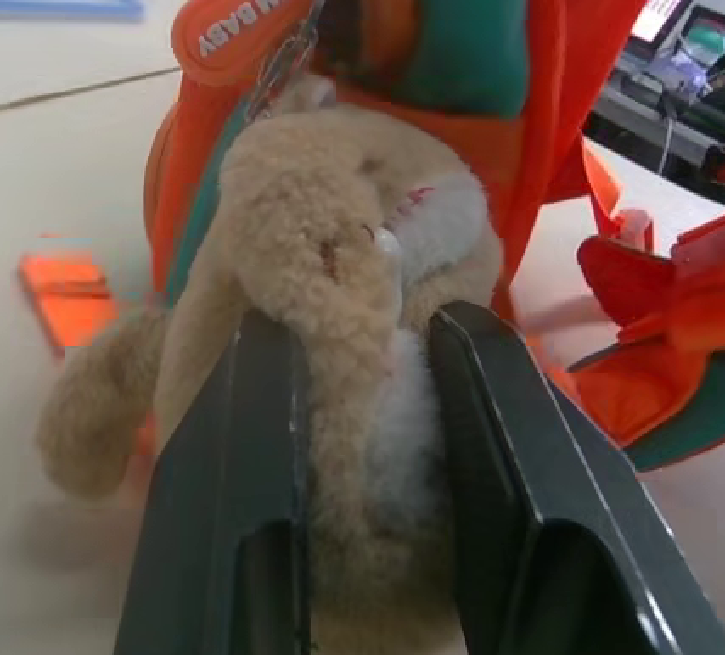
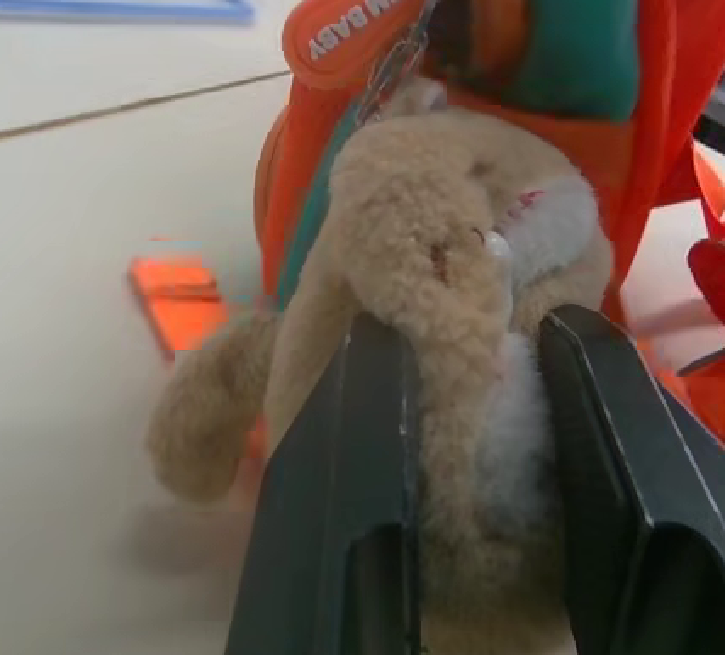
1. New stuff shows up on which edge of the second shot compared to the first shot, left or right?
Left
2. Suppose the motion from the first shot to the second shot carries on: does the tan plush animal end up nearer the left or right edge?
Right
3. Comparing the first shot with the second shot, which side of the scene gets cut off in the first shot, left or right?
Left
